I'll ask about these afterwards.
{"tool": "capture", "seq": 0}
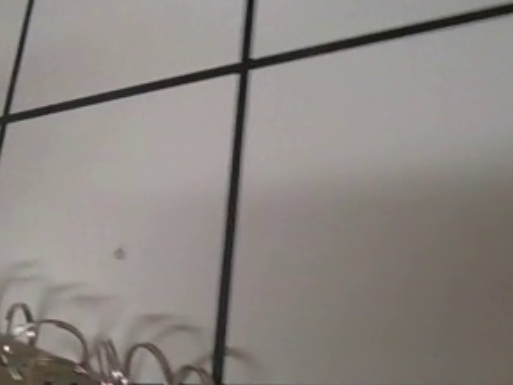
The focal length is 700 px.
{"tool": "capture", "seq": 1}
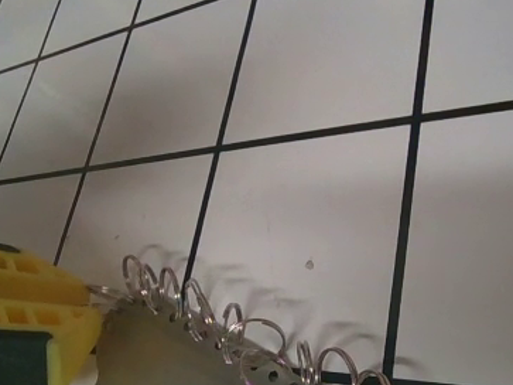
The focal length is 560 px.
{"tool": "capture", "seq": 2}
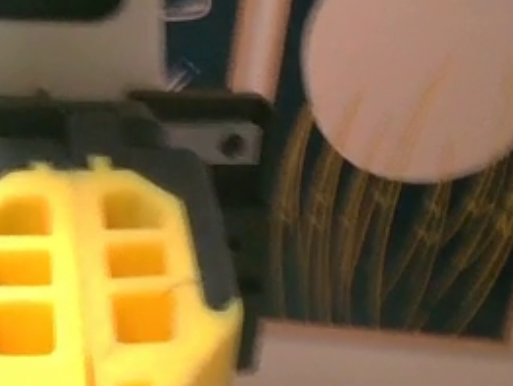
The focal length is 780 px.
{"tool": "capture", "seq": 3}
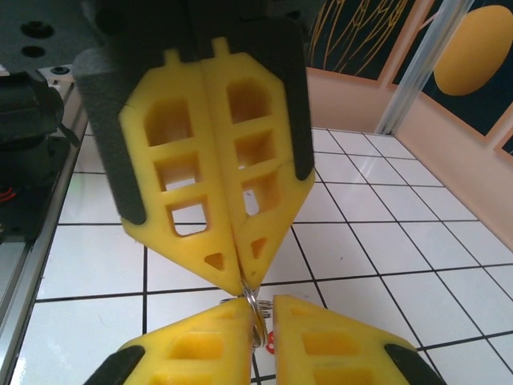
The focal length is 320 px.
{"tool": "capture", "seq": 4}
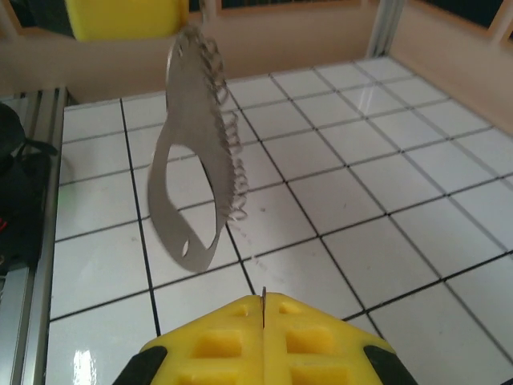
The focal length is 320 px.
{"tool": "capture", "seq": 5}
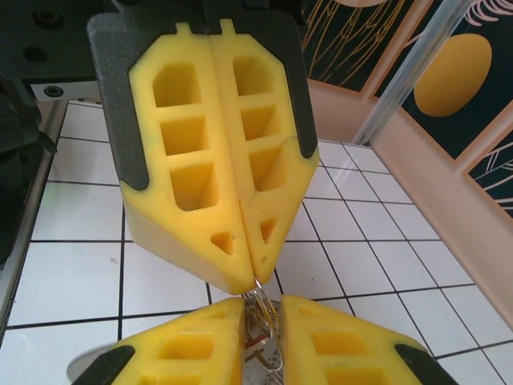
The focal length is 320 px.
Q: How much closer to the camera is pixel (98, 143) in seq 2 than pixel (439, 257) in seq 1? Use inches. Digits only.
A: 1.4
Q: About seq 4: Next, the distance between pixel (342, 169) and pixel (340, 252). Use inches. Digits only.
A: 5.7
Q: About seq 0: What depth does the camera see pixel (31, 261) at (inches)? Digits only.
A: 8.9
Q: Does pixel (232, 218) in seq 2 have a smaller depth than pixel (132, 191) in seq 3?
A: Nope.
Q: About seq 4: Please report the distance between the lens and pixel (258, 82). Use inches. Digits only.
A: 25.3
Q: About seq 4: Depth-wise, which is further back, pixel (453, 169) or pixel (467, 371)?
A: pixel (453, 169)
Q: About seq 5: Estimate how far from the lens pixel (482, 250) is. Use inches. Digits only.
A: 23.9
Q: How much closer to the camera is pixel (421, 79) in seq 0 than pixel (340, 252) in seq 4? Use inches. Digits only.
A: 6.9
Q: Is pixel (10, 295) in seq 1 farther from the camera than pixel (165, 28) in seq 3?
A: Yep.
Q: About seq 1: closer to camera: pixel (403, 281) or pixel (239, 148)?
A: pixel (403, 281)
